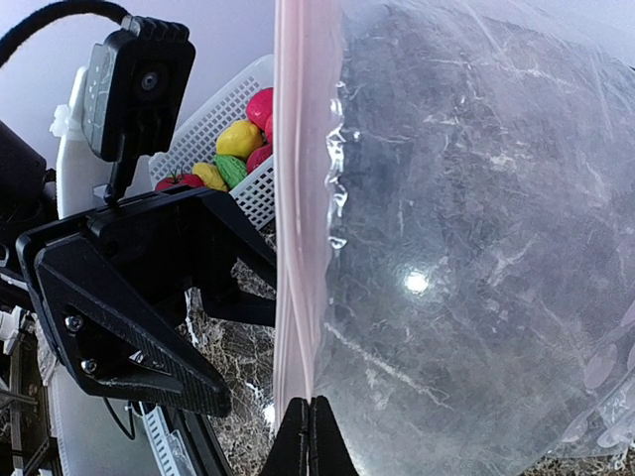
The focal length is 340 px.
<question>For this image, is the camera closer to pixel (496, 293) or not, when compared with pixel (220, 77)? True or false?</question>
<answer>true</answer>
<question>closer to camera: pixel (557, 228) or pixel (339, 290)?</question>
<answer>pixel (557, 228)</answer>
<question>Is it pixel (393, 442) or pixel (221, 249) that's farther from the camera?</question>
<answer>pixel (393, 442)</answer>
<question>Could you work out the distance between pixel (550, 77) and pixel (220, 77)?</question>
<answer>20.9 in</answer>
